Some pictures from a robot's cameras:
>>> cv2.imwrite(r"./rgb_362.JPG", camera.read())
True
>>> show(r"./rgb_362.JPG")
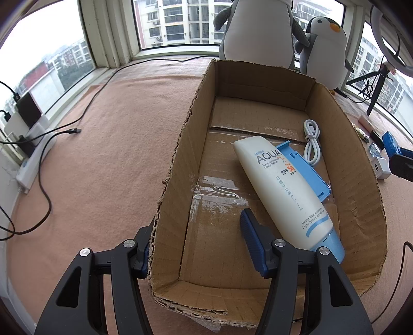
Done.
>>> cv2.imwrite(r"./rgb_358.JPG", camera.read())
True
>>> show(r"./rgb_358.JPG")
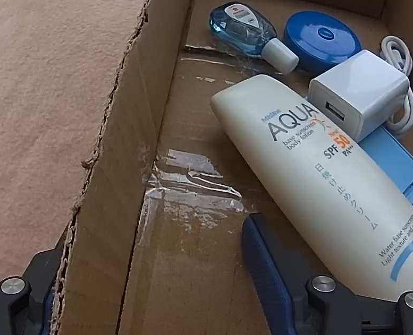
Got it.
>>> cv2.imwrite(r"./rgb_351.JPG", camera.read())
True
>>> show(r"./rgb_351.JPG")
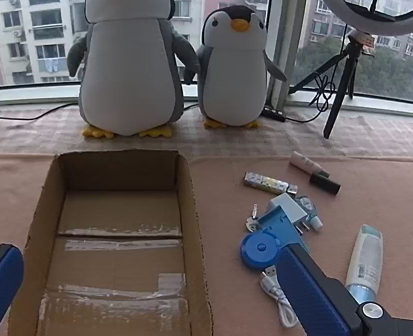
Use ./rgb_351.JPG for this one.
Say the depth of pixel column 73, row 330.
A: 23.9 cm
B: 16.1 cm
A
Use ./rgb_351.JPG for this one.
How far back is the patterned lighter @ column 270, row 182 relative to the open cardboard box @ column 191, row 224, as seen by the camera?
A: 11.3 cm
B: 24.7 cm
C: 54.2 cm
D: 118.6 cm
A
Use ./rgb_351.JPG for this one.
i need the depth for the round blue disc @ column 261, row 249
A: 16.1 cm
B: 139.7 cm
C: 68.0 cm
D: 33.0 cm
D
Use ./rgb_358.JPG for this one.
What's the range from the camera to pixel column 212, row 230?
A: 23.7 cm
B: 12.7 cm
B
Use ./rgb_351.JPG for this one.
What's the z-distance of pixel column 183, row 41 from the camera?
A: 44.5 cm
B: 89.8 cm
A
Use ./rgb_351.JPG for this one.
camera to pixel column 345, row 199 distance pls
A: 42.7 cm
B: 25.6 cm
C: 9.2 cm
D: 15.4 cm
A
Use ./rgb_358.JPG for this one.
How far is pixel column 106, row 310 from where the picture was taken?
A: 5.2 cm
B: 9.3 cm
B
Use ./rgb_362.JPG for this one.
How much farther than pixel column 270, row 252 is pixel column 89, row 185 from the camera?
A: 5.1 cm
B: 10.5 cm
B
